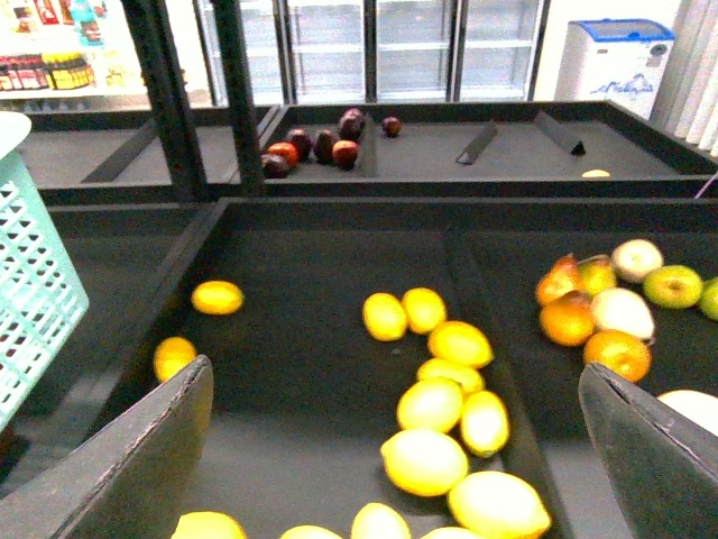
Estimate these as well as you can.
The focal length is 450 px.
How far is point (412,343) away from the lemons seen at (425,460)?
About 25.5cm.

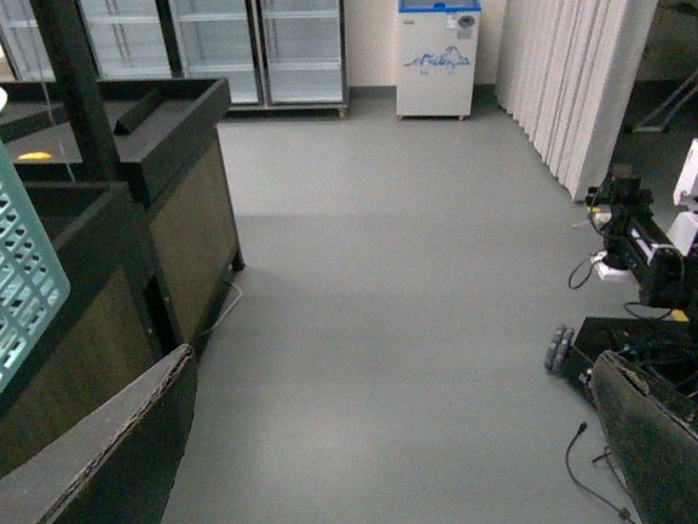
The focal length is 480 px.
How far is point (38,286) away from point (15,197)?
About 7.0cm.

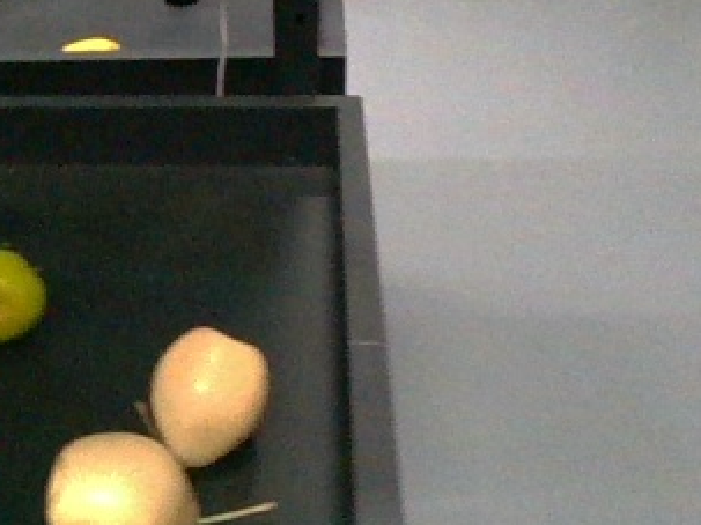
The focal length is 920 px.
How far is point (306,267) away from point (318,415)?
About 18.2cm.

